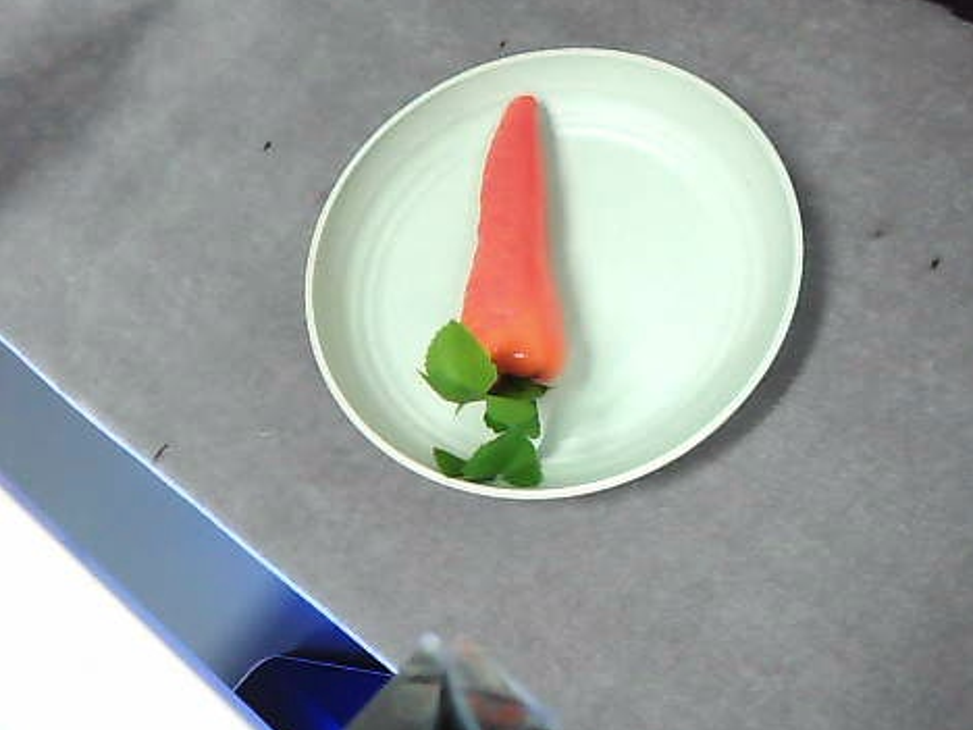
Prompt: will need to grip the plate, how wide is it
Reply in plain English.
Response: The real width of the plate is roughly 19.7 centimeters.

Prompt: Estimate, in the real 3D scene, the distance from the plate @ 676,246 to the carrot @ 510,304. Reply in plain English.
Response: The plate @ 676,246 and the carrot @ 510,304 are 8.9 centimeters apart.

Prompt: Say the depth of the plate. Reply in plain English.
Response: The camera is separated from the plate by 38.9 centimeters.

